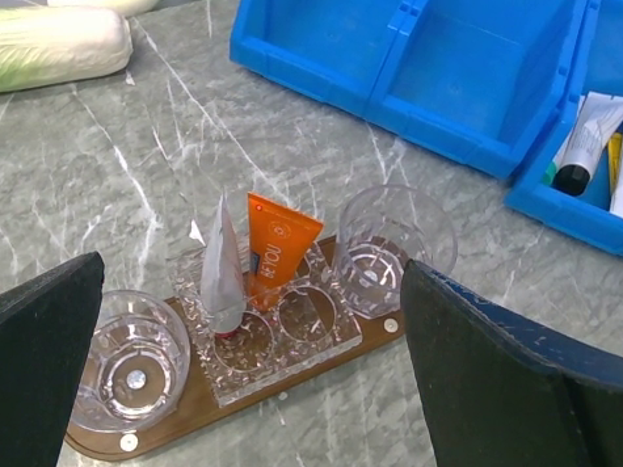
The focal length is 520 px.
Q: checking depth order, pixel <173, 74> or pixel <160, 442> nearer the camera?
A: Pixel <160, 442>.
Q: Which is the far one, pixel <160, 285> or pixel <493, 445>?
A: Pixel <160, 285>.
Q: Give the depth of pixel <28, 21> relative to the camera.
A: Approximately 18 inches.
Q: From the camera's point of view, is pixel <45, 447> more than 2 inches away? (yes/no)
A: Yes.
Q: Estimate the camera's range to pixel <37, 112>.
A: Approximately 19 inches.
Q: Distance between pixel <160, 442> and pixel <28, 21> please
A: Approximately 15 inches.
